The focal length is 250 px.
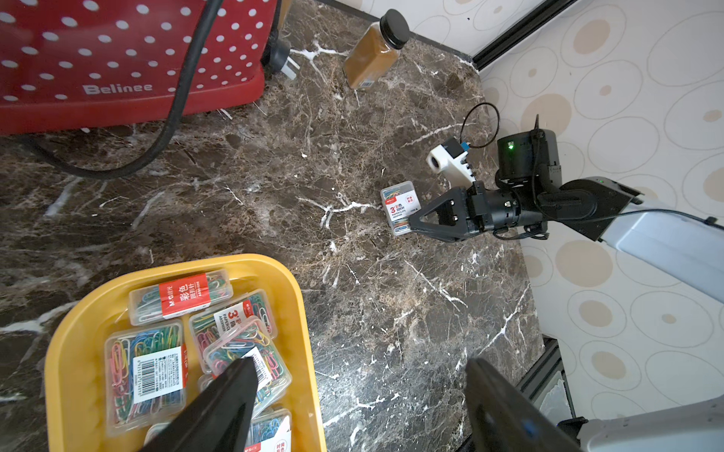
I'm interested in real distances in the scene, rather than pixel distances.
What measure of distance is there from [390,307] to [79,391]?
0.32 m

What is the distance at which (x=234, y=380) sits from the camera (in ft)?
0.26

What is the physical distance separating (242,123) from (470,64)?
614 millimetres

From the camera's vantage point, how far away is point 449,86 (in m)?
0.58

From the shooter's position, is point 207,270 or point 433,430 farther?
point 433,430

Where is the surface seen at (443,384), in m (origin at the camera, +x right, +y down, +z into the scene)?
(0.133, 0.243, 0.420)

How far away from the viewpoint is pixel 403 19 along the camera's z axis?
0.34m

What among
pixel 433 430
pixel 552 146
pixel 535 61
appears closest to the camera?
pixel 552 146

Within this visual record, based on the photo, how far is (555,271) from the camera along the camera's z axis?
2.134ft

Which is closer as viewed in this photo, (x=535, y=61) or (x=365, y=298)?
(x=365, y=298)

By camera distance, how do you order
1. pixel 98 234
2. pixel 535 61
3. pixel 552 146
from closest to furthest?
pixel 98 234 → pixel 552 146 → pixel 535 61

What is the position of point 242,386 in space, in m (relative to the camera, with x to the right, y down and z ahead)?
(-0.040, 0.050, 0.084)

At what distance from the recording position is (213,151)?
0.28 m

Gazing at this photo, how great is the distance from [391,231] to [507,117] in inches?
20.99

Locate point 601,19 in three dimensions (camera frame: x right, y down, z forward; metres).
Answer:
(0.491, -0.398, 0.529)

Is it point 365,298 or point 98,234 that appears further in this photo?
point 365,298

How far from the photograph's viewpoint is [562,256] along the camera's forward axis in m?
0.64

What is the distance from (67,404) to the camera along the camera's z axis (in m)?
0.15

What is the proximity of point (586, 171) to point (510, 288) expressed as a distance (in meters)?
0.30

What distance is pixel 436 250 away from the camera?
46.3 centimetres

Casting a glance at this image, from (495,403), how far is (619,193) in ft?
1.12

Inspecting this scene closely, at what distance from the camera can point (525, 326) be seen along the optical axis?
0.59 meters

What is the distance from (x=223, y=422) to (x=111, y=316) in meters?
0.19
